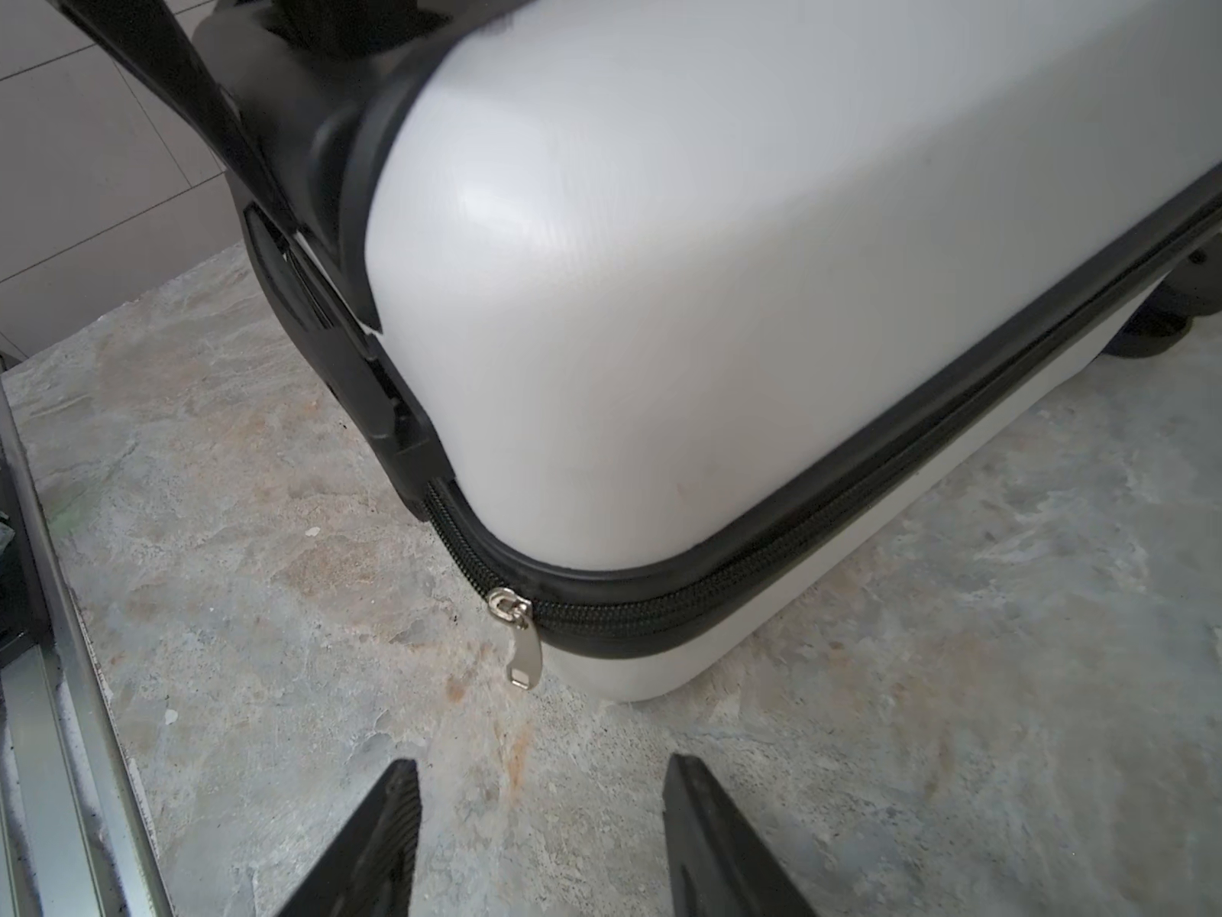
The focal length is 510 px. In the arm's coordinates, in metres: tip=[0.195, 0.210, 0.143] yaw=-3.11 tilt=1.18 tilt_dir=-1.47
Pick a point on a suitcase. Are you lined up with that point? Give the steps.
Suitcase: pixel (679, 269)
Spot straight below the gripper: (606, 864)
Gap right in the image ≈ 0.030 m
Gap up in the image ≈ 0.052 m
Image right, in the arm's axes = (cos(yaw), sin(yaw)) = (cos(-3.11), sin(-3.11)) = (-1.000, -0.032)
Image up, in the arm's axes = (-sin(yaw), cos(yaw)) = (0.032, -1.000)
Move = gap right * image right + gap up * image up = 0.030 * (-1.000, -0.032) + 0.052 * (0.032, -1.000) = (-0.028, -0.053) m
New position = tip + move = (0.195, 0.210) + (-0.028, -0.053) = (0.167, 0.157) m
Distance to move = sqrt((-0.028)^2 + (-0.053)^2) = 0.060 m
Lined up (within 0.02 m)? 0.060 >= 0.02, so no
